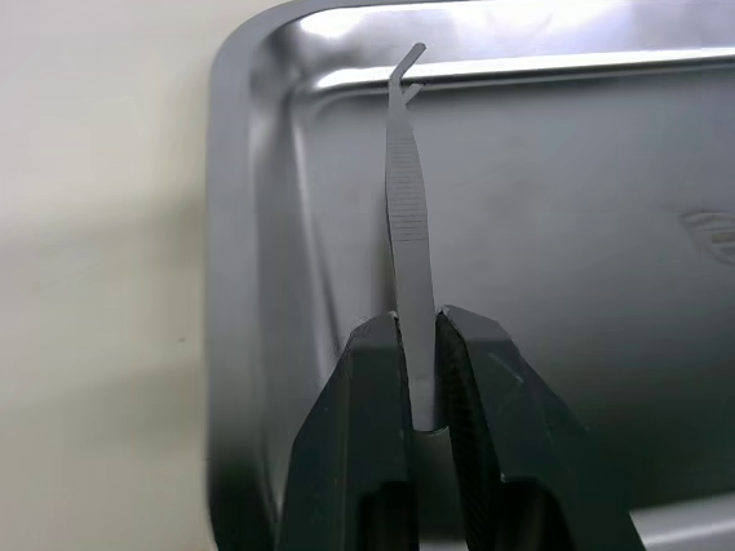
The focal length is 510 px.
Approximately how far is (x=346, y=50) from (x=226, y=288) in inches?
4.37

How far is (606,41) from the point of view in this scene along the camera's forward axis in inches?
8.03

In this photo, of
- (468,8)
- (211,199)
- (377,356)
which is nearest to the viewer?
(377,356)

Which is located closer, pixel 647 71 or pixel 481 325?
pixel 481 325

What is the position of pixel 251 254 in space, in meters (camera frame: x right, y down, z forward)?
(-0.030, -0.005, 0.130)

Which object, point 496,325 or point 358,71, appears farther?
point 358,71

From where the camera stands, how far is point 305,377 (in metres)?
0.12

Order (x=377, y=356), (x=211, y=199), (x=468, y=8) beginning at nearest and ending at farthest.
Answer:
1. (x=377, y=356)
2. (x=211, y=199)
3. (x=468, y=8)

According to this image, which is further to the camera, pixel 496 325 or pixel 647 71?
pixel 647 71

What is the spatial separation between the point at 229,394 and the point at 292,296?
3.2 cm

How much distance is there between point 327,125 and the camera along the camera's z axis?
0.570 ft

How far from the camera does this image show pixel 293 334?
12.4 cm

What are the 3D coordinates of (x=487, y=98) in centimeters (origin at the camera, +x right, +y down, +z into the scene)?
(4.5, -6.7, 19.1)

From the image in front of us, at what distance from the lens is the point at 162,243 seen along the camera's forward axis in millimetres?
153

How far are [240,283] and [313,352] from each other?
24 millimetres

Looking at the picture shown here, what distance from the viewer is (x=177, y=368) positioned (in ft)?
0.42

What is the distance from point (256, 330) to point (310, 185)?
6.0cm

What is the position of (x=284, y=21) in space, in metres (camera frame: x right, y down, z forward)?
(-0.029, -0.089, 0.176)

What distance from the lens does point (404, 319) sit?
0.10m

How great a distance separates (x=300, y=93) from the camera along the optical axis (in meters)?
0.18

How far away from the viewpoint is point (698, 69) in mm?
212
